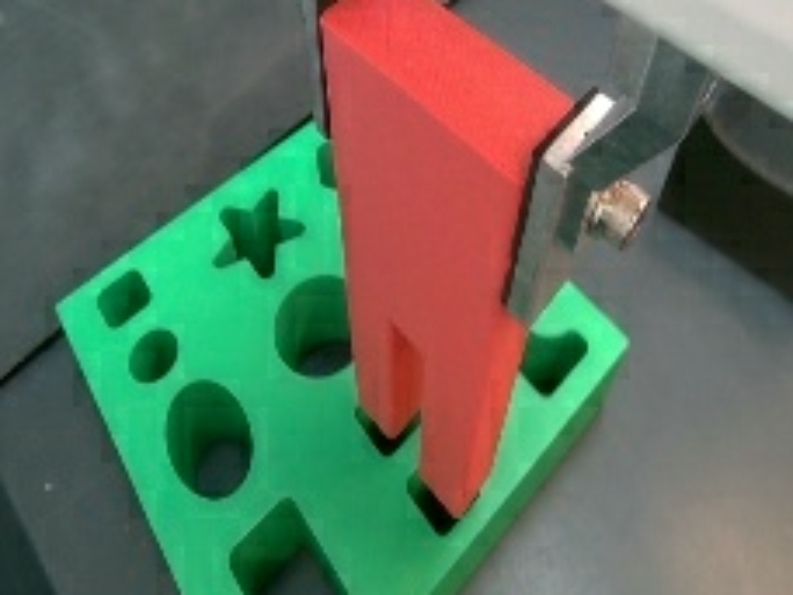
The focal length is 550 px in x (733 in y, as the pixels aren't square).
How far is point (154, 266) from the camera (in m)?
0.33
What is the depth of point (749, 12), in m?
0.06
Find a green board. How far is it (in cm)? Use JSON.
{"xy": [213, 353], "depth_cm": 29.6}
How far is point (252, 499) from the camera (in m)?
0.26
